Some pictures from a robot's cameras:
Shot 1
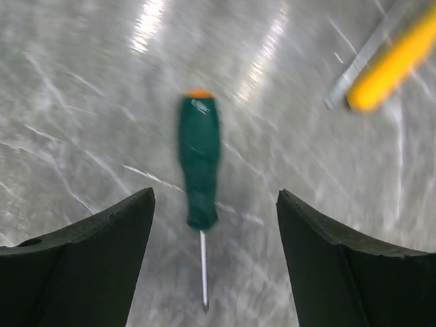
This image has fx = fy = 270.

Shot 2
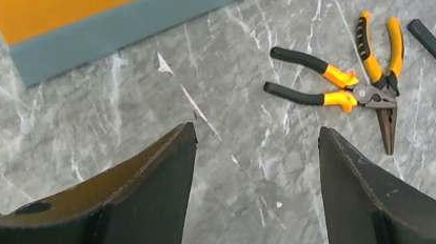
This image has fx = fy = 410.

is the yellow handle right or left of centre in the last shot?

right

